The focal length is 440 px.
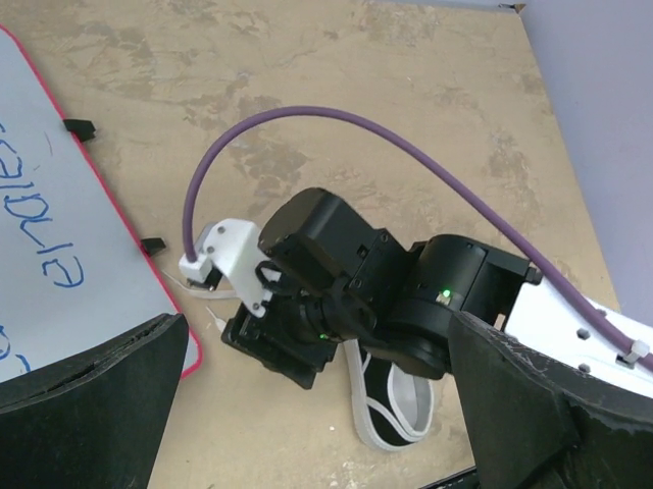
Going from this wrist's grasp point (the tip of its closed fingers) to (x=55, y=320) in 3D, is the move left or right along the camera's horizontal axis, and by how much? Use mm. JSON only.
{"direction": "left", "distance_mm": 206}

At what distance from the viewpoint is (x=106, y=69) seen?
533 mm

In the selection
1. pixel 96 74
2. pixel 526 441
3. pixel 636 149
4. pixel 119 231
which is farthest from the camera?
pixel 636 149

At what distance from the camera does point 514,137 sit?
0.725 meters

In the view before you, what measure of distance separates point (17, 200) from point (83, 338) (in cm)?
13.1

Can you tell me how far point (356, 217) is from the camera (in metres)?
0.277

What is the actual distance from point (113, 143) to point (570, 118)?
74.7 cm

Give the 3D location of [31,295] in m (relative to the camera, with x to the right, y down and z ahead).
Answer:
(-0.224, 0.039, 0.335)

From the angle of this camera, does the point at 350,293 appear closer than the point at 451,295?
No

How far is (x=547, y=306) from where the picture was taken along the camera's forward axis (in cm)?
23.5

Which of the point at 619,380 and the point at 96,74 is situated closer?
the point at 619,380

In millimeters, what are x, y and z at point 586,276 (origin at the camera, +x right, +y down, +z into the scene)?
(423, 52, 696)

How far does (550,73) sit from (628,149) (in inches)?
8.41

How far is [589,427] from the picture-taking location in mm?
66

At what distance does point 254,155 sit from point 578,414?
533 millimetres

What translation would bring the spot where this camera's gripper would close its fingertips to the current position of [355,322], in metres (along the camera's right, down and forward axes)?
(0.023, 0.026, 0.144)

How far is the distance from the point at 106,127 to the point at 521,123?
2.080ft

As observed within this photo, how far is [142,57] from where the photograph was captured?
55.2 cm

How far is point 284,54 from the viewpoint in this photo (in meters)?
0.621

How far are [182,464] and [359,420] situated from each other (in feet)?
0.638

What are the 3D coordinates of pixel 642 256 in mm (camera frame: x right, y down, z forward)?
(513, 19, 690)

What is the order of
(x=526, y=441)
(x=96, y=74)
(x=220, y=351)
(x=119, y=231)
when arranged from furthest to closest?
(x=96, y=74) > (x=220, y=351) > (x=119, y=231) > (x=526, y=441)

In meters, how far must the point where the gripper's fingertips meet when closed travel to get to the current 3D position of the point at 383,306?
0.142

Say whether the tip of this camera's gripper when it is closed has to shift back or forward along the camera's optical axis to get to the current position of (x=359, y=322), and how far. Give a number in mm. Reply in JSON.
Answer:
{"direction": "forward", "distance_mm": 143}

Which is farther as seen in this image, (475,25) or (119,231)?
(475,25)

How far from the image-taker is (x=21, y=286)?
13.12 inches

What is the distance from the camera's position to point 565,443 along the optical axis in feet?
0.237
